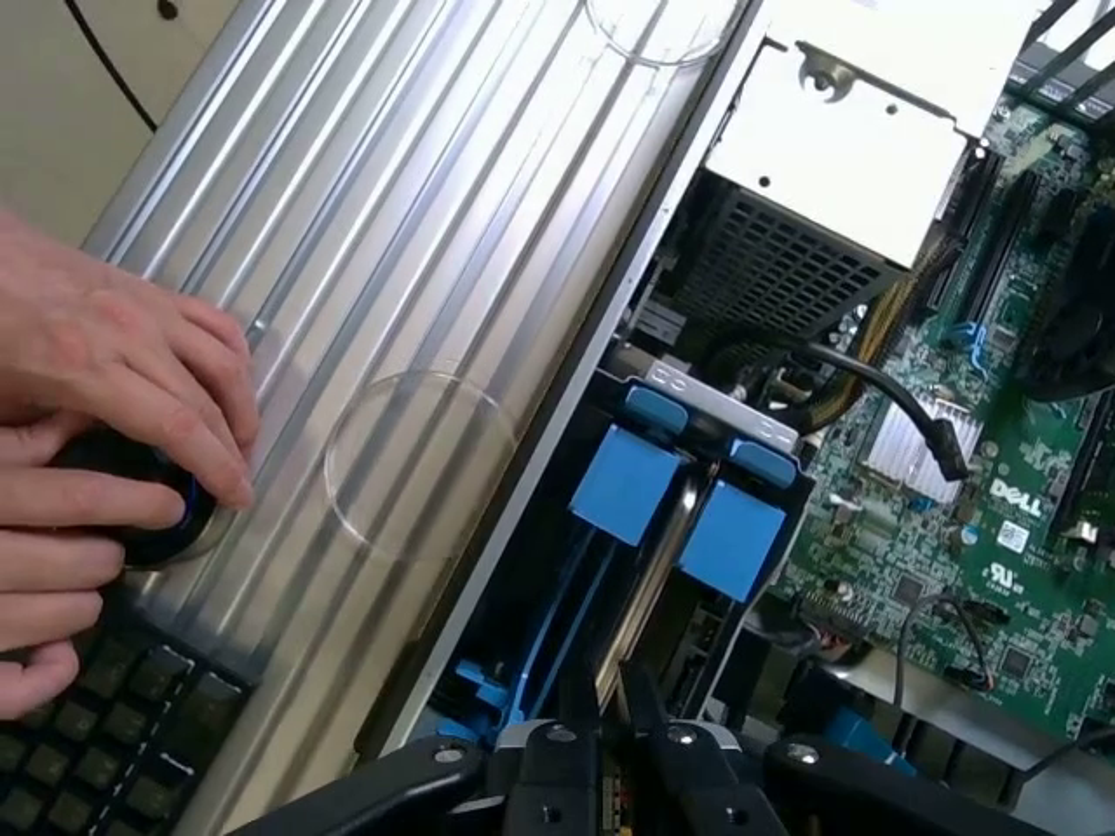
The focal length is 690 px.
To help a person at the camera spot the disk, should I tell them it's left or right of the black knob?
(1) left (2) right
(2) right
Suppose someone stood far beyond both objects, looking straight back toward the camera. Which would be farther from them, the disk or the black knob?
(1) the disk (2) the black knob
(1) the disk
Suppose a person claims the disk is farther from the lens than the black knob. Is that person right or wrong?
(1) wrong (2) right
(1) wrong
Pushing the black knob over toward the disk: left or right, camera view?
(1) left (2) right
(2) right
